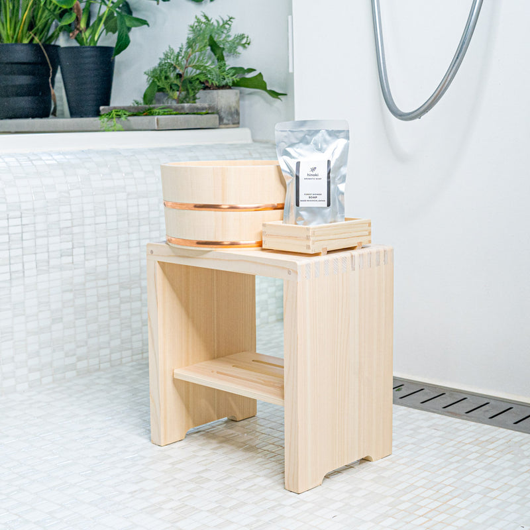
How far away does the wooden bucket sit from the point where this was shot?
The depth is 175 cm.
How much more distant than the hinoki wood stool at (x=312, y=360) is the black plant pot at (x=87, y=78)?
112 cm.
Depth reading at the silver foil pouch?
That's 174 cm.
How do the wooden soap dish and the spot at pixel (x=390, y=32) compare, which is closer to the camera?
The wooden soap dish.
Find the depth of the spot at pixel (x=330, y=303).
It's about 172 cm away.
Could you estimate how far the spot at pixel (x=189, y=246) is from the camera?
180 cm, roughly.
